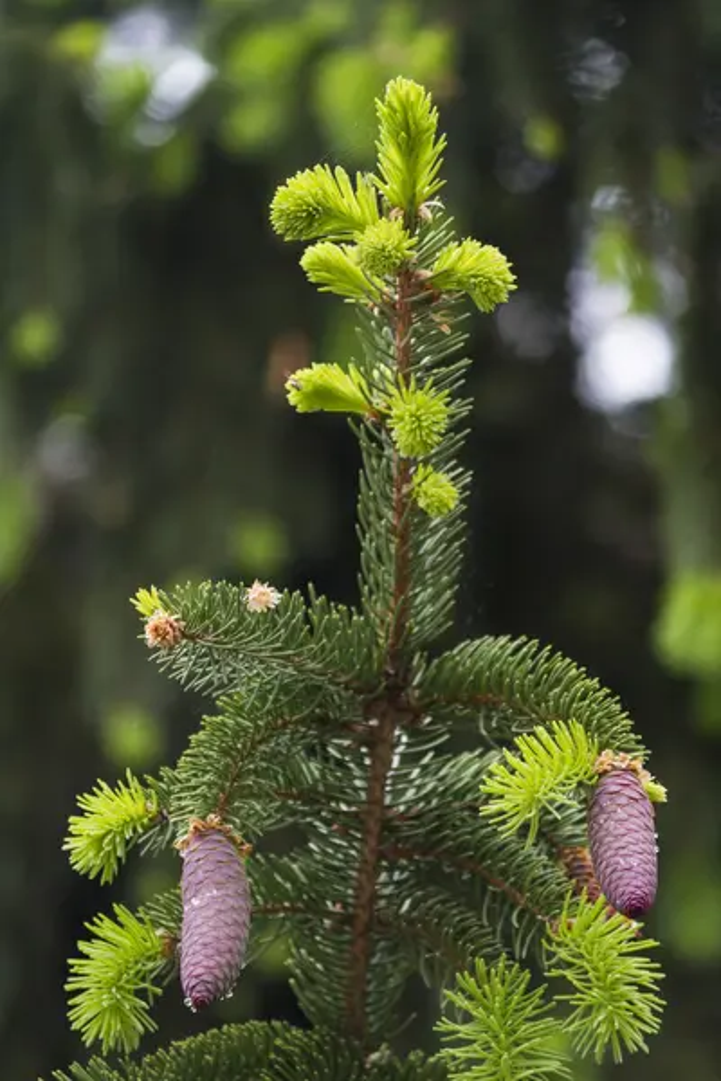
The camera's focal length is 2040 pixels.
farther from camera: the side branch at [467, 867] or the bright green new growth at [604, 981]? The side branch is further away.
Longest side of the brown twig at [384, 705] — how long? close to 23 centimetres
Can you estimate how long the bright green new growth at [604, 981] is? My estimate is 4 centimetres.
